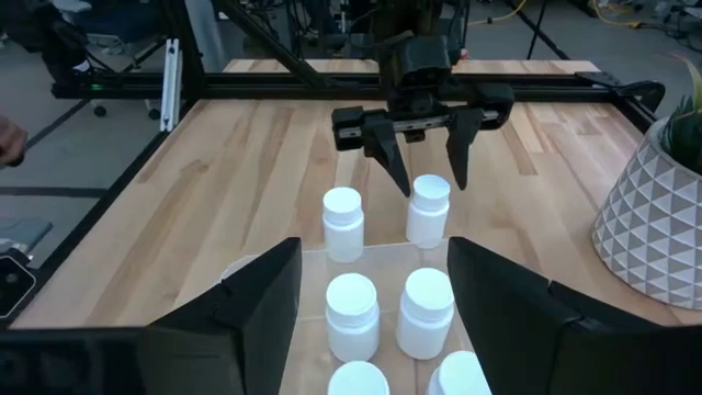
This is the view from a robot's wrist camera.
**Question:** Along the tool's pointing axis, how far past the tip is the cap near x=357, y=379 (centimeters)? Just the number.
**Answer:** 5.9

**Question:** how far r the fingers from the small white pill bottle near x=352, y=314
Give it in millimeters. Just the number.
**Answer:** 145

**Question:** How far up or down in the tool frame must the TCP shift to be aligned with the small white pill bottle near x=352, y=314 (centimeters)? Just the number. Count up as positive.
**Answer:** -10.3

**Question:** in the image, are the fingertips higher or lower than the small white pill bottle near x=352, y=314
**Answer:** higher

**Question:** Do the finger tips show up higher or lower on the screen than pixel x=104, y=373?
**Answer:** higher

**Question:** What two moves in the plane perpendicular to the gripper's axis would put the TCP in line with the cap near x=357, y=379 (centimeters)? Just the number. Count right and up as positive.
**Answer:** -0.6, -11.6

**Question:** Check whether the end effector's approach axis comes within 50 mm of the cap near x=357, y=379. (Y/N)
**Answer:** N

